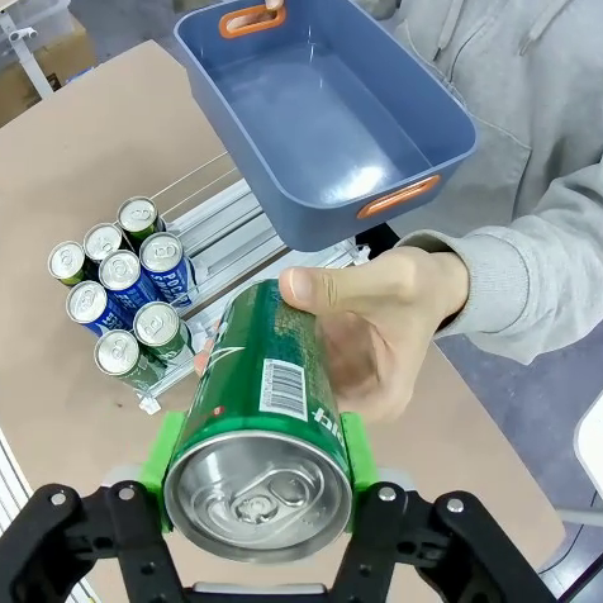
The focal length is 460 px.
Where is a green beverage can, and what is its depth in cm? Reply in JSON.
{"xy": [120, 359], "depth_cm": 48.4}
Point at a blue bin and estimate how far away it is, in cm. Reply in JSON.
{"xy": [343, 134], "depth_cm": 45.2}
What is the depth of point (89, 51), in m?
1.729
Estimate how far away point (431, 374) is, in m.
0.603
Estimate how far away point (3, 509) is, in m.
0.691
